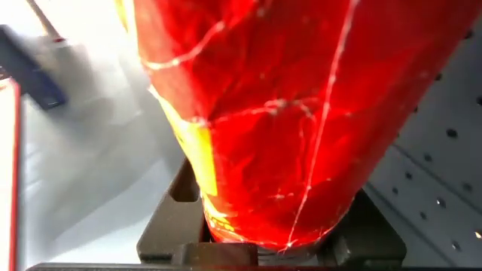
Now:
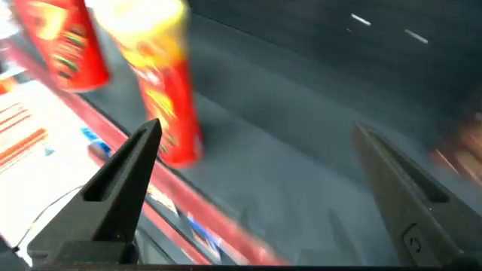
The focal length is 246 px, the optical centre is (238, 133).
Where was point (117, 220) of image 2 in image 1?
on the gripper
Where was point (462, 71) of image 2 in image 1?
out of view
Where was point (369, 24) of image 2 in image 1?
out of view
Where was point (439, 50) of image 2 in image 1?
out of view
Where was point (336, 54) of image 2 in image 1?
out of view
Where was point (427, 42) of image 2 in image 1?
out of view
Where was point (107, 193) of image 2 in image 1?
on the gripper
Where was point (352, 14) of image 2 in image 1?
out of view
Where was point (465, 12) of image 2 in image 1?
out of view
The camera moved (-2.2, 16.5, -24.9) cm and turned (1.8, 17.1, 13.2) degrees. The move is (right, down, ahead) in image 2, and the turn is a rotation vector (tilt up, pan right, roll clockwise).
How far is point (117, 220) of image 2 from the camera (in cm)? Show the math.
Same point in image 1: it moves with the camera, so can't triangulate
Depth by eye ≈ 7.9 cm
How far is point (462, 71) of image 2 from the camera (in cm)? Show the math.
Same point in image 1: out of view, so can't triangulate
Depth by eye ≈ 33.3 cm
